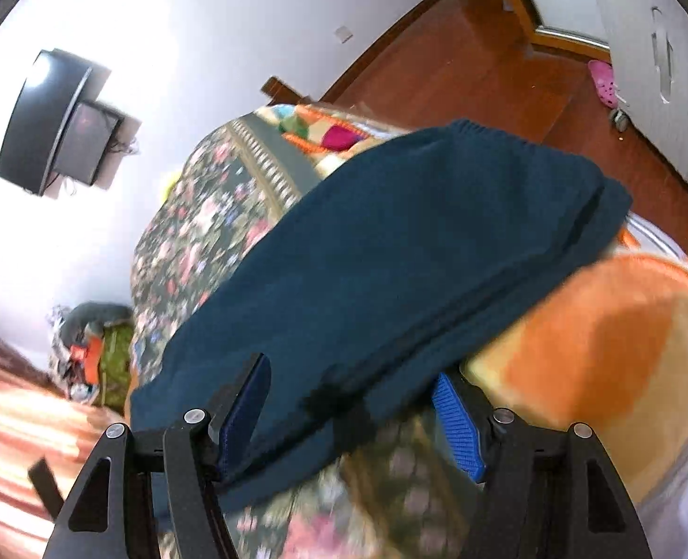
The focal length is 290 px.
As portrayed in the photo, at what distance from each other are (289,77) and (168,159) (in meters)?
0.788

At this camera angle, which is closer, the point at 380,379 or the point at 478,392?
the point at 478,392

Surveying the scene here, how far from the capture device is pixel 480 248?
0.442ft

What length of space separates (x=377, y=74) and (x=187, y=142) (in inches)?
42.67

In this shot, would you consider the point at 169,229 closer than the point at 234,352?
No

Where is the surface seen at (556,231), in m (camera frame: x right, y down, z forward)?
(0.103, -0.024, 0.112)

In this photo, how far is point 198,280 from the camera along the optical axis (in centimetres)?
33.4

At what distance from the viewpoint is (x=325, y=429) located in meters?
0.126

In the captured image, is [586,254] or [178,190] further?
[178,190]

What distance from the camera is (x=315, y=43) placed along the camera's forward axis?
121.2cm

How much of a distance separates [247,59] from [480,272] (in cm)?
162.4

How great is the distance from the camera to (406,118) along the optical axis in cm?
103.1

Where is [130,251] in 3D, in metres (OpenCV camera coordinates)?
(-1.295, -0.184, 1.410)

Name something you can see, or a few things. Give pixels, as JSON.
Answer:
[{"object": "orange cushion", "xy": [605, 343]}]

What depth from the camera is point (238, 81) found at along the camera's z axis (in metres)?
1.184

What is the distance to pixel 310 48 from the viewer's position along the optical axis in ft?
4.008

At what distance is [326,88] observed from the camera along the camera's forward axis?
56.08 inches

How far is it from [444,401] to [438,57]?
1507 millimetres
